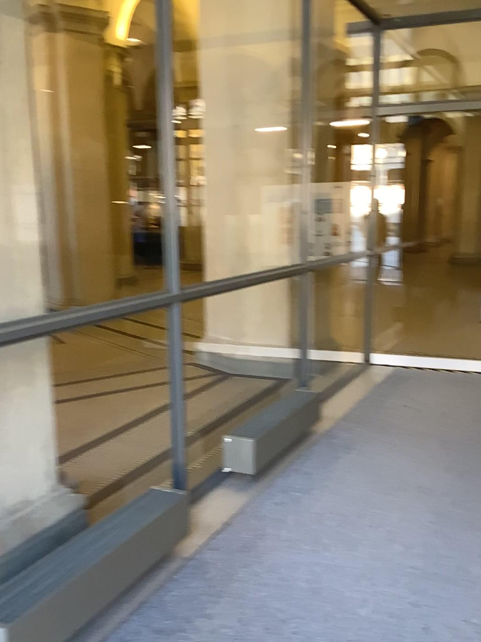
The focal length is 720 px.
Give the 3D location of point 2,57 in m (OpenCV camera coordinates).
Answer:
(-0.98, -1.08, 3.06)

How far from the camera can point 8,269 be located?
3150mm

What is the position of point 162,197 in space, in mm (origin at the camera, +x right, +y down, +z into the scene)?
(-371, -587, 3490)

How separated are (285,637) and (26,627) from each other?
2.99 feet

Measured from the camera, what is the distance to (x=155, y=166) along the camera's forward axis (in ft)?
11.6

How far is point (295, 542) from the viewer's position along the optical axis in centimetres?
335

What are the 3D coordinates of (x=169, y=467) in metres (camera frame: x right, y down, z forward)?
(-0.35, 0.72, 3.55)

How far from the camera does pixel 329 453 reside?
15.0 ft

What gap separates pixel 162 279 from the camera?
11.6ft

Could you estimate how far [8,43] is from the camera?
309 centimetres

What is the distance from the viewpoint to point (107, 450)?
464cm

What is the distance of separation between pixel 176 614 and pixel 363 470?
182cm

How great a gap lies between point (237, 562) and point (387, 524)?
0.82 m

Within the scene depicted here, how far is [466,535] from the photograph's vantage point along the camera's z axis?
3378mm

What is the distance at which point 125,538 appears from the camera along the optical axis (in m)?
2.88
